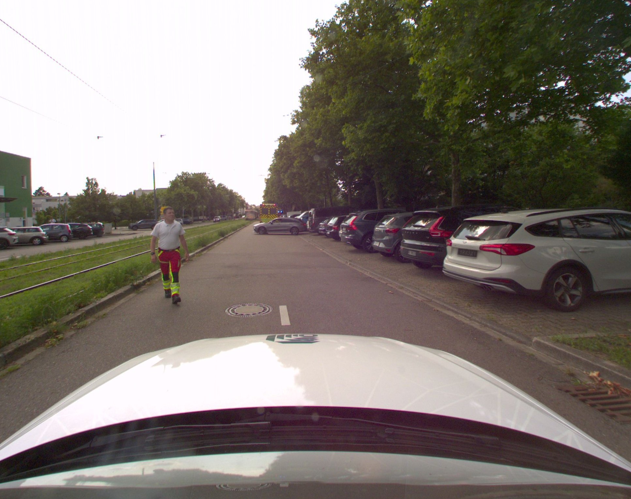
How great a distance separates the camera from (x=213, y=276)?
807cm

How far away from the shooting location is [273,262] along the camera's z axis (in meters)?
10.6

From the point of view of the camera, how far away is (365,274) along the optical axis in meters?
8.55

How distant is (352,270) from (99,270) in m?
7.51

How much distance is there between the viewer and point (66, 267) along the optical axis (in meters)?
9.74

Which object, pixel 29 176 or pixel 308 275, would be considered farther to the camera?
pixel 29 176

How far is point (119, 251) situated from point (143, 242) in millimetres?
5576

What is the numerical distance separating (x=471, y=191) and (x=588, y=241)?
3441 centimetres

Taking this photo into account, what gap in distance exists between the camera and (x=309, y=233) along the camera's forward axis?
2685cm

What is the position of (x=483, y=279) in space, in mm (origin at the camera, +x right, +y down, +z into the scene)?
(2565, 426, 5232)

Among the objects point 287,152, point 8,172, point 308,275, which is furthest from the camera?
point 8,172

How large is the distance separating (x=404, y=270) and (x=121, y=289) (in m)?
6.74

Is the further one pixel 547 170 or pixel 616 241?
pixel 547 170

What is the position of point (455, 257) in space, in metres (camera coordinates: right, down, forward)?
(2.47, 0.13, 5.98)

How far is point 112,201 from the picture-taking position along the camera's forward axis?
151ft

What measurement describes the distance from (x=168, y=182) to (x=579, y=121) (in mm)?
77517

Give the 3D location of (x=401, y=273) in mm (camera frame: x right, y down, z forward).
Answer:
(2119, 573, 8369)

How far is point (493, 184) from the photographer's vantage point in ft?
120

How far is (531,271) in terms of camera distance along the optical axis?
5.04 m

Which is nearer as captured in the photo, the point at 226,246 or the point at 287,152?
the point at 226,246

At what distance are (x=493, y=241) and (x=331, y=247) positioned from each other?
10329 mm

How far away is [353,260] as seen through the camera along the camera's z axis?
35.5 ft

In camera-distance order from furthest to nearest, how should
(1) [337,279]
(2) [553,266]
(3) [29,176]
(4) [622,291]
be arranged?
(3) [29,176] → (1) [337,279] → (4) [622,291] → (2) [553,266]
